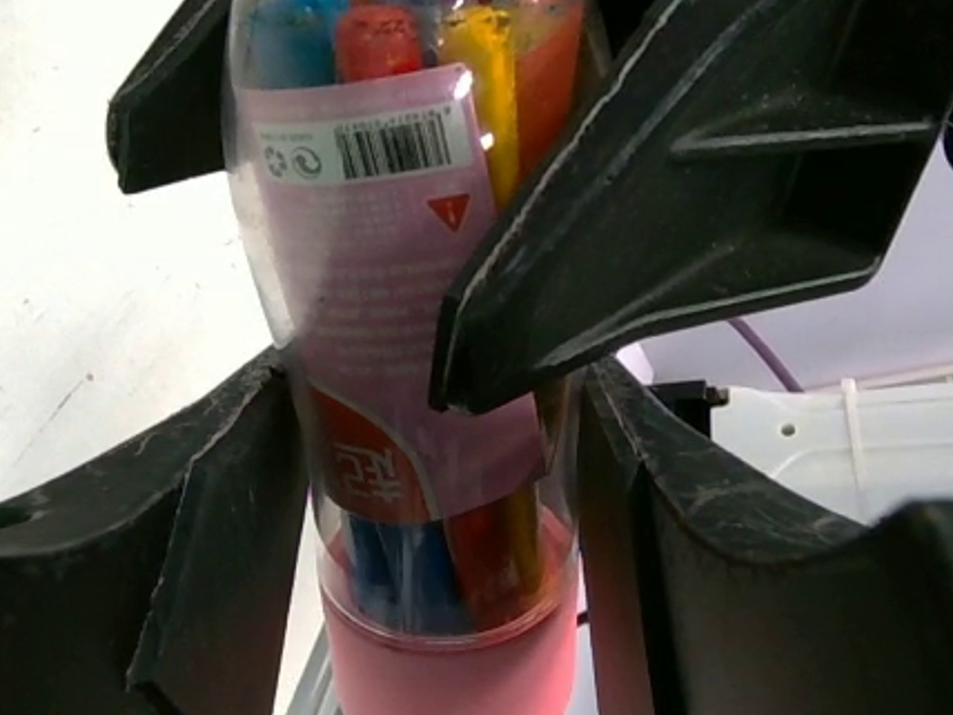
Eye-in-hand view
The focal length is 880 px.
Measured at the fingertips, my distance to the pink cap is 0.053m.
